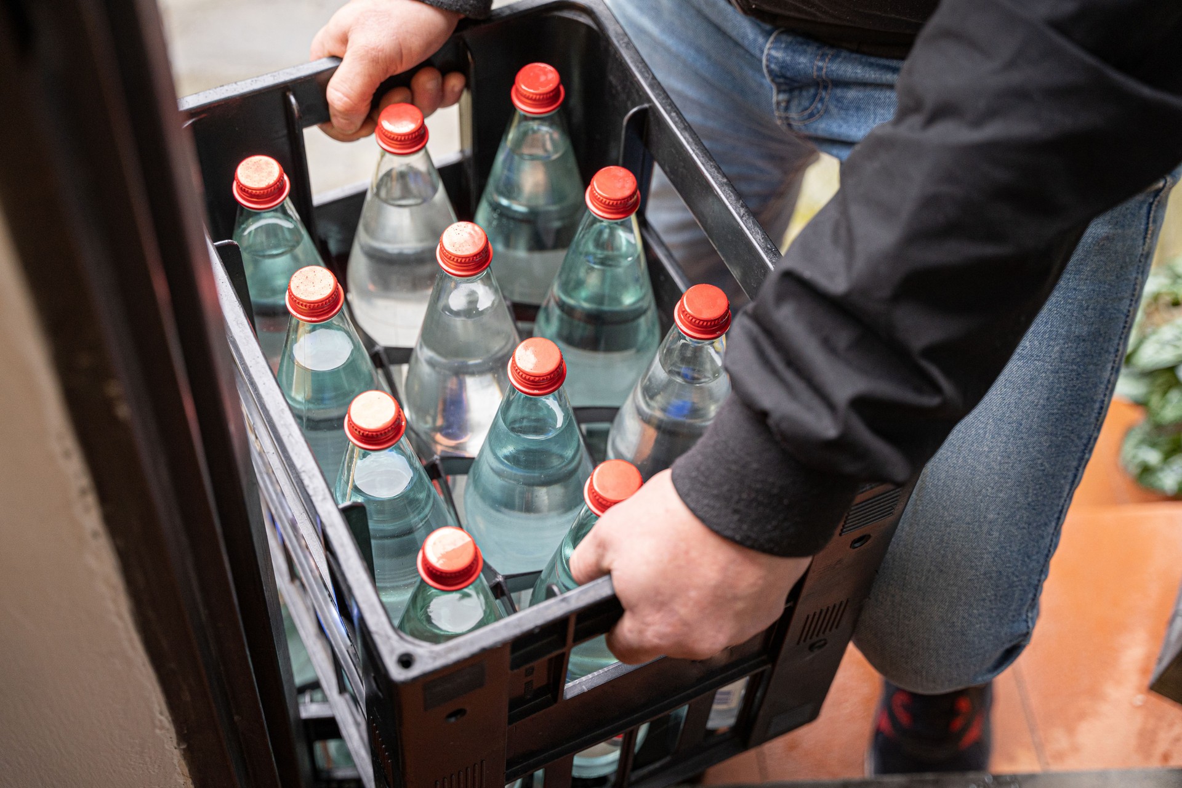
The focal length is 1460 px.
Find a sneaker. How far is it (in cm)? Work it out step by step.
Pixel: (931, 731)
Edge pixels: (872, 741), (989, 722)
Size in the image = √((989 − 872)² + (741 − 722)²) = 119 px
Actual size ≈ 10.5 cm
Depth = focal length × actual size / size in the image = 1460 × 10.5 / 119 = 128.8 cm
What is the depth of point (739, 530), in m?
0.803
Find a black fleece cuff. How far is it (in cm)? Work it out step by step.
Pixel: (760, 488)
Edge pixels: (689, 450), (833, 530)
Size in the image = √((833 − 689)² + (530 − 450)²) = 165 px
Actual size ≈ 9.1 cm
Depth = focal length × actual size / size in the image = 1460 × 9.1 / 165 = 80.5 cm
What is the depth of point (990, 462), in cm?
102.7
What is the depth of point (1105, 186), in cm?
76.3
